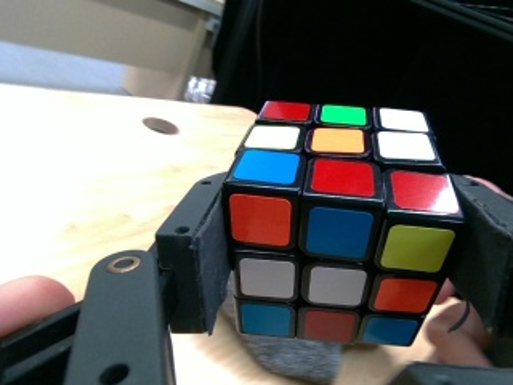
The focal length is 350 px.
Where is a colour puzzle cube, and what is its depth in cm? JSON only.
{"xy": [343, 214], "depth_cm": 8.5}
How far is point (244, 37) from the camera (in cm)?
140.4
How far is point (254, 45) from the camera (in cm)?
143.0
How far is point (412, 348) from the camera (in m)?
0.309
